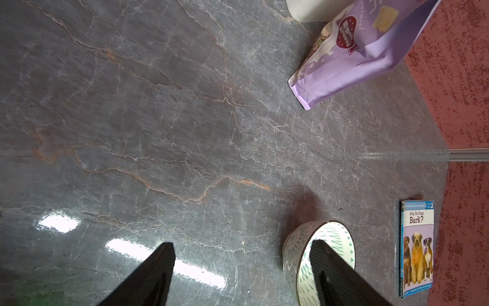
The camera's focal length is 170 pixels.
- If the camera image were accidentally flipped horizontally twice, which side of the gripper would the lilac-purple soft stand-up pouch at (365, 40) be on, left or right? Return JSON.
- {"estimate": "right"}
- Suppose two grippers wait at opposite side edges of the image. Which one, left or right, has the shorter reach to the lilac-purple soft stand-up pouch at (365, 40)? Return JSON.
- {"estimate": "right"}
